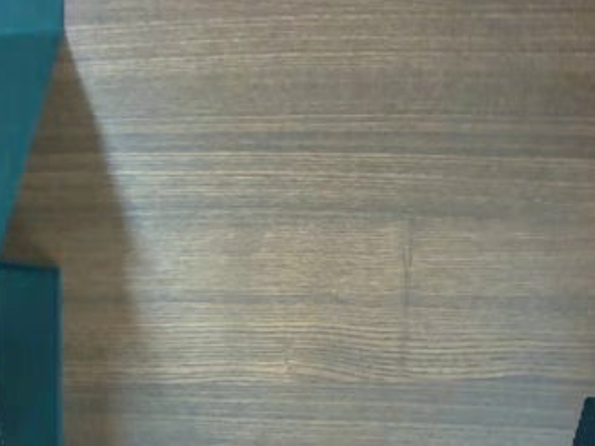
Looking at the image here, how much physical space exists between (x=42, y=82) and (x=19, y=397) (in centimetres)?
19.7

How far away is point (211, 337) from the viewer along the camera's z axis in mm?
384

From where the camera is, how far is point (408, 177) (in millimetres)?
392

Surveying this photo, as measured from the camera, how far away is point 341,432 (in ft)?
1.231

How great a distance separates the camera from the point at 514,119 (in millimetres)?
394

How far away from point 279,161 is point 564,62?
0.204 m

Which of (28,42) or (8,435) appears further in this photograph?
(28,42)

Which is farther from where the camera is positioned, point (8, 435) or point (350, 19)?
point (350, 19)

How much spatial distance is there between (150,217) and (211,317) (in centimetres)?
7.8

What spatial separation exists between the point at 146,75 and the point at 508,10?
25.3 cm

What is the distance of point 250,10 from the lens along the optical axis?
408 mm

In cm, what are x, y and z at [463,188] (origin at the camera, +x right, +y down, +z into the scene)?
(10.9, -2.3, 39.0)

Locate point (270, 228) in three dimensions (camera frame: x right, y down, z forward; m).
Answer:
(-0.018, 0.003, 0.391)

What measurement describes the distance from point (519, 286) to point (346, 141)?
0.146 m

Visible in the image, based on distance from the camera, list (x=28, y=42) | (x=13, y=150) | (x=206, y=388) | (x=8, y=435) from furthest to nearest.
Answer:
1. (x=28, y=42)
2. (x=206, y=388)
3. (x=13, y=150)
4. (x=8, y=435)

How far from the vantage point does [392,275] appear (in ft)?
1.263

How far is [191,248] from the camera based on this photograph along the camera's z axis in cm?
39.1

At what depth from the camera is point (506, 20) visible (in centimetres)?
40.1

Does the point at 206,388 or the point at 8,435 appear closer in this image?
the point at 8,435

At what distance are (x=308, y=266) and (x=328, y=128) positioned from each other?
3.69 inches

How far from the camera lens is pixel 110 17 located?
0.410m

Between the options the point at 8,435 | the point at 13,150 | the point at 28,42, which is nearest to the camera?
the point at 8,435

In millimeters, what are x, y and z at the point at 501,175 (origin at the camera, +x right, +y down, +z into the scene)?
(134, -31, 390)
